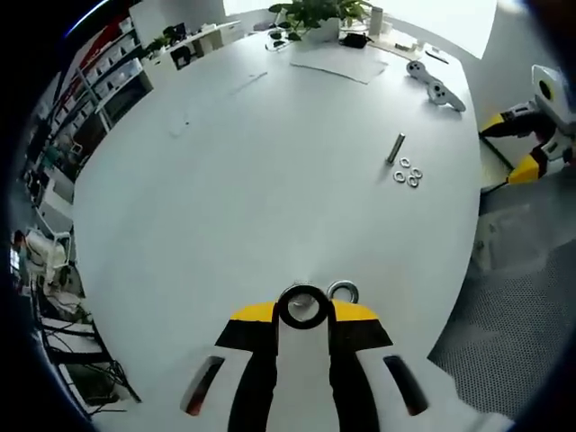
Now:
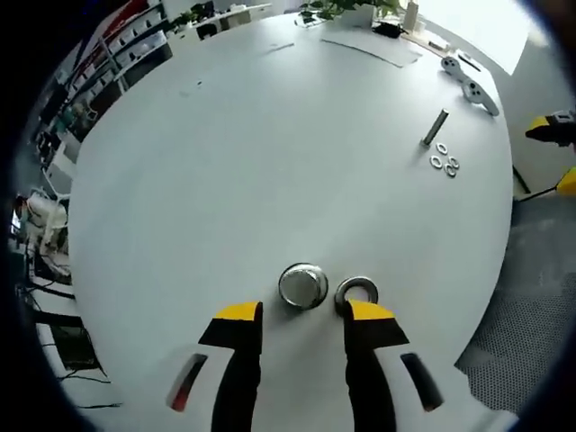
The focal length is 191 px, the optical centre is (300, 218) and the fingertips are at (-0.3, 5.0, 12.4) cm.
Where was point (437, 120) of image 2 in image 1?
[396, 142]
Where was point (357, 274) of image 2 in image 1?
[342, 279]
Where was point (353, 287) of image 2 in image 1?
[338, 289]
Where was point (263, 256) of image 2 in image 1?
[265, 274]
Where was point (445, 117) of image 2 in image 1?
[402, 140]
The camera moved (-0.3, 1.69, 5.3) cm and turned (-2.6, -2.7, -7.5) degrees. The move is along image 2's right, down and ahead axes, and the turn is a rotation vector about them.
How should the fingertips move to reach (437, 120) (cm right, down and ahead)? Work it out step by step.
Same point in image 1: (396, 142)
Lens distortion: too large to triangulate
Estimated depth ≈ 15.2 cm
Right of the camera ≈ 15.5 cm
Down from the camera ≈ -11.1 cm
Offset = (right, down, depth) − fingertips = (15.5, -11.1, 15.2) − (-0.3, 5.0, 12.4) = (15.8, -16.1, 2.8) cm
Between the fingers? no
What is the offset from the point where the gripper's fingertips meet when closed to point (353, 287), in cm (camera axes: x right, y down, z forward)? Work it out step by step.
Same point in image 1: (338, 289)
Lens distortion: too large to triangulate
Estimated depth ≈ 14.4 cm
Right of the camera ≈ 4.3 cm
Down from the camera ≈ 5.6 cm
Offset = (right, down, depth) − fingertips = (4.3, 5.6, 14.4) − (-0.3, 5.0, 12.4) = (4.6, 0.6, 2.0) cm
Between the fingers? no
